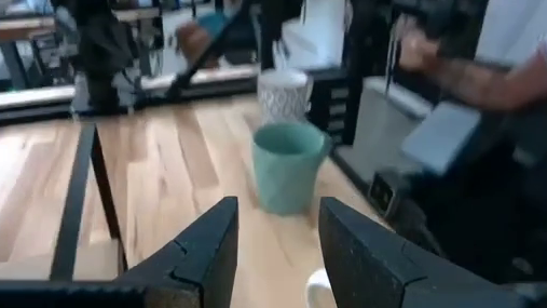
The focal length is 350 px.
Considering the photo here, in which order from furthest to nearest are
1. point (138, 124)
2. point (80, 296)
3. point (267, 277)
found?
1. point (138, 124)
2. point (267, 277)
3. point (80, 296)

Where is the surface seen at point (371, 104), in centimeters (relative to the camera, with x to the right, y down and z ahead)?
(74.1, -37.8, 271.0)

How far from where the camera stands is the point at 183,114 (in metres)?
0.707

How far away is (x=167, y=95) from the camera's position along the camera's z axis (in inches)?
28.71

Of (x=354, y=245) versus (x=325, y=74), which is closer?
(x=354, y=245)

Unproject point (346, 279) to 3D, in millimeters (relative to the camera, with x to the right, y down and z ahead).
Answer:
(17, 30, 85)

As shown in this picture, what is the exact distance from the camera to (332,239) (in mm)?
93

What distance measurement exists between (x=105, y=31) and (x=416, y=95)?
2576 millimetres

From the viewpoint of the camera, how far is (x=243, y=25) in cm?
70.5

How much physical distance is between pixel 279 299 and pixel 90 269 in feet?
0.614

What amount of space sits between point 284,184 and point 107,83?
1.516 ft

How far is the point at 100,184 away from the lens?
321mm

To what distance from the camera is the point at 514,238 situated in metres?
0.508

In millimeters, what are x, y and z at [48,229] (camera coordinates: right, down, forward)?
(-286, 96, 423)

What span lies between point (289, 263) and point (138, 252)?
175 mm

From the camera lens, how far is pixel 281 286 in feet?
1.203

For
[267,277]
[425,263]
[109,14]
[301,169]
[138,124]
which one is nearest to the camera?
[425,263]

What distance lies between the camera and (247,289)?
363 mm

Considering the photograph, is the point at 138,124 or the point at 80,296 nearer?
the point at 80,296

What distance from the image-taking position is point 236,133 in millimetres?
640

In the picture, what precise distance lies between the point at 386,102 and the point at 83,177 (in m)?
2.731

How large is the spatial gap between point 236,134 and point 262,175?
0.221 meters

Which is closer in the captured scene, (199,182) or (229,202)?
(229,202)
